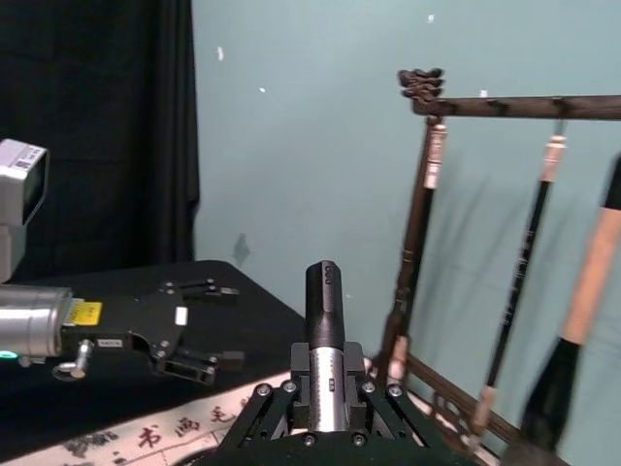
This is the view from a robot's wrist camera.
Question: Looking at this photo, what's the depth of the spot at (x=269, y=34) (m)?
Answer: Estimated at 0.688 metres.

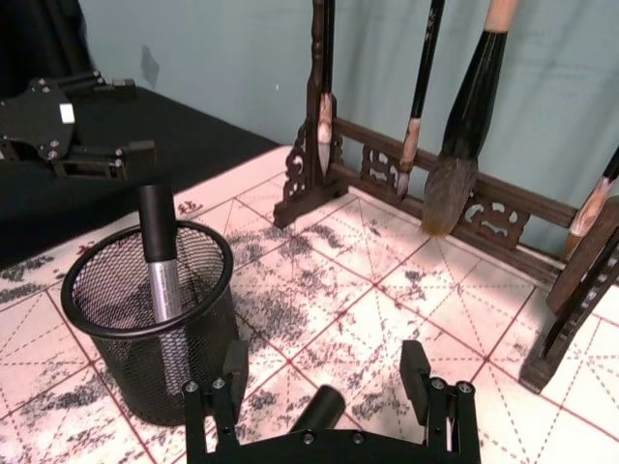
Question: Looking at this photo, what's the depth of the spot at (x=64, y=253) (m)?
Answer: Estimated at 0.360 metres.

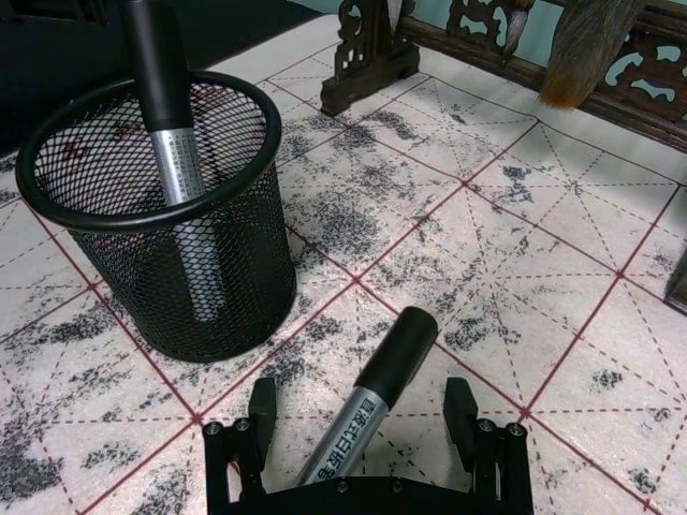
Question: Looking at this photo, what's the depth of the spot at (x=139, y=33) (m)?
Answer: Estimated at 0.152 metres.

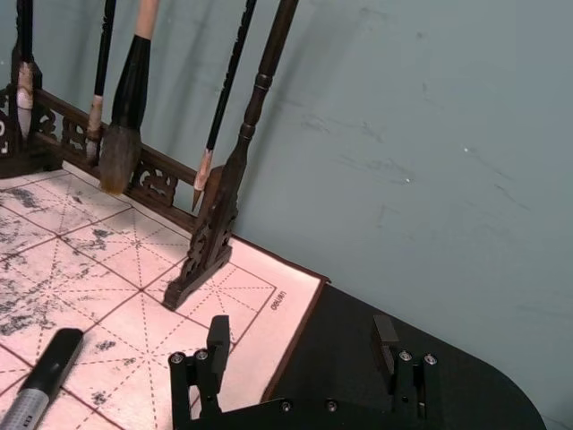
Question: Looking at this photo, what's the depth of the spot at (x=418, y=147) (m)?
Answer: Estimated at 0.365 metres.

